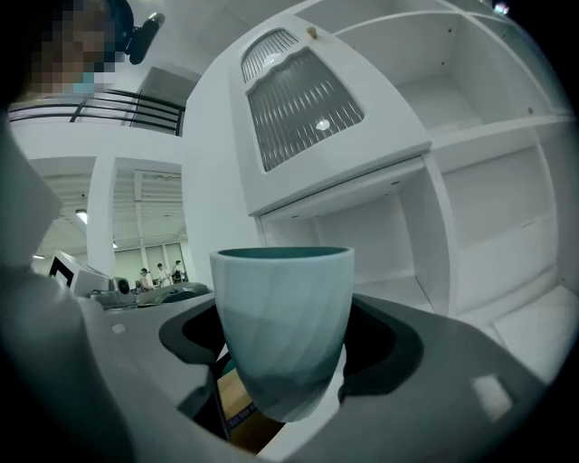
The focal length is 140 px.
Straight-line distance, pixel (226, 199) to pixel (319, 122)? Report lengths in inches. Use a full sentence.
As the crow flies, pixel (226, 199) to pixel (319, 122) is 27in.
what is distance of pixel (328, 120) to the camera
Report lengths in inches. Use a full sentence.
Pixel (328, 120) has a depth from the camera of 6in.
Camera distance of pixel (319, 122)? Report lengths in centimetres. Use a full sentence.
The range from the camera to pixel (319, 122) is 17cm.
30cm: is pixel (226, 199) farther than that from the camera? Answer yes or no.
yes
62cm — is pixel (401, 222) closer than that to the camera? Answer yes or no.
yes
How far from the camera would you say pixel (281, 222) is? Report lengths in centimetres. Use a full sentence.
The z-distance from the camera to pixel (281, 222) is 28cm.
